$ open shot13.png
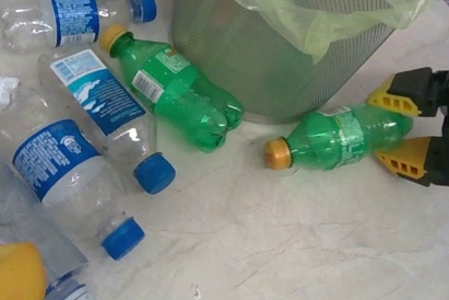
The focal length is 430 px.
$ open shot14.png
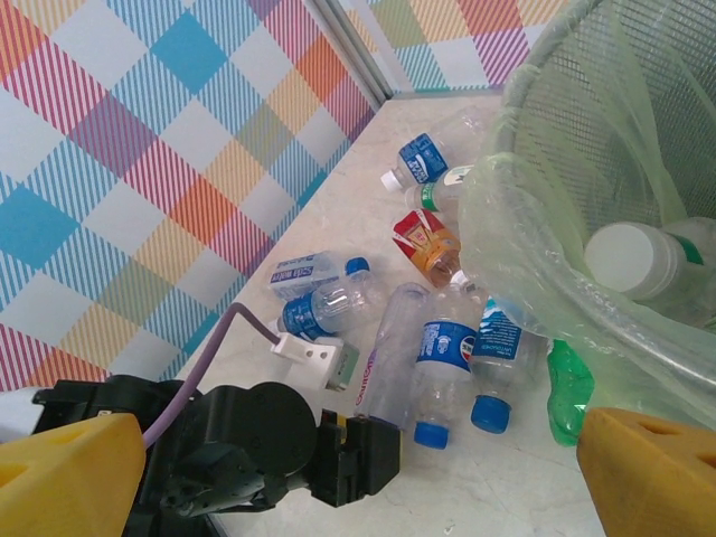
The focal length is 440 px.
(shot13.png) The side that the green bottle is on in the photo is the right.
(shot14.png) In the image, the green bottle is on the right.
